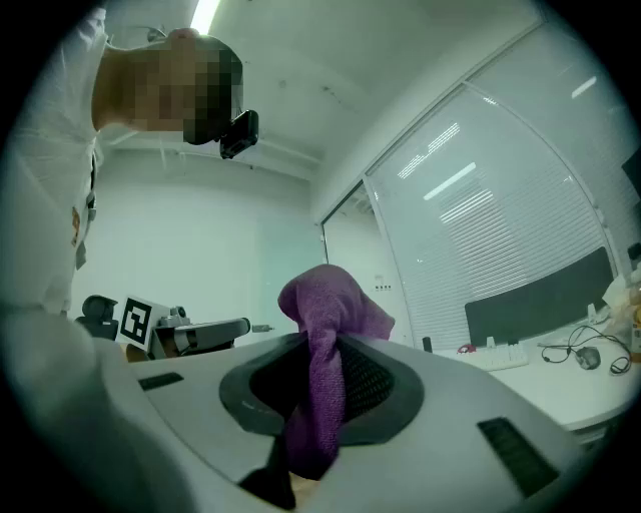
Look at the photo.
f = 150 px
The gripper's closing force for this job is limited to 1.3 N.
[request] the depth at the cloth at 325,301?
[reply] approximately 0.11 m
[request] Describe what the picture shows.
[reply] A fisheye view of a bright office-like room shows a gripper with a purple cloth at its front, a person in white leaning in from the left, and a desk by a glass wall on the right.
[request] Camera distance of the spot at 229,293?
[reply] approximately 1.40 m
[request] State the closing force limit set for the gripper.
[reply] 1.3 N
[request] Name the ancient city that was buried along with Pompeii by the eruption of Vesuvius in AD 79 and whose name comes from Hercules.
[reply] The city was Herculaneum.
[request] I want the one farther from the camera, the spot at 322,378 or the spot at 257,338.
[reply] the spot at 257,338
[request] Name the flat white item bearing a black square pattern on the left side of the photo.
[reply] It is a printed fiducial marker, similar to an ArUco tag.
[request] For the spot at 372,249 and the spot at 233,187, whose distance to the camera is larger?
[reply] the spot at 372,249
